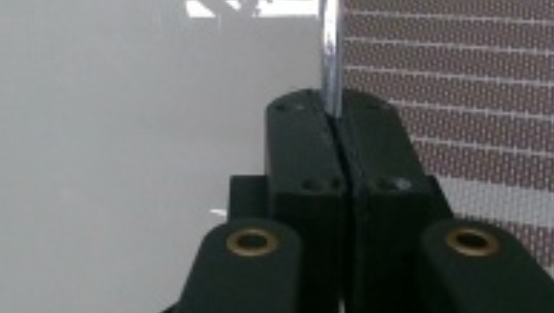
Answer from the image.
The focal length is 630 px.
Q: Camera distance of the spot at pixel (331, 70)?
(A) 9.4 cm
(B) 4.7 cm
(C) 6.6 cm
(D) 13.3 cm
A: A
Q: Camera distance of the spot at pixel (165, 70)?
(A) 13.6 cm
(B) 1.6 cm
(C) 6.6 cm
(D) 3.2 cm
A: A
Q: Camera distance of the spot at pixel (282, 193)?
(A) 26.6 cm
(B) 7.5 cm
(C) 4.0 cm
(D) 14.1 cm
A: B
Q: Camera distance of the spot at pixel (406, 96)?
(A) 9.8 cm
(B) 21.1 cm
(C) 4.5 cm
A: B
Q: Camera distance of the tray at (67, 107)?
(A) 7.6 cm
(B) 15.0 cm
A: B
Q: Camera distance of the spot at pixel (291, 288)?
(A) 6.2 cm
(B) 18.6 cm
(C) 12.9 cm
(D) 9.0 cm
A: A
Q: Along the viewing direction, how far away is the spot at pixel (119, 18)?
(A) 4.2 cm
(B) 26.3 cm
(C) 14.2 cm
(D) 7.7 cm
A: C
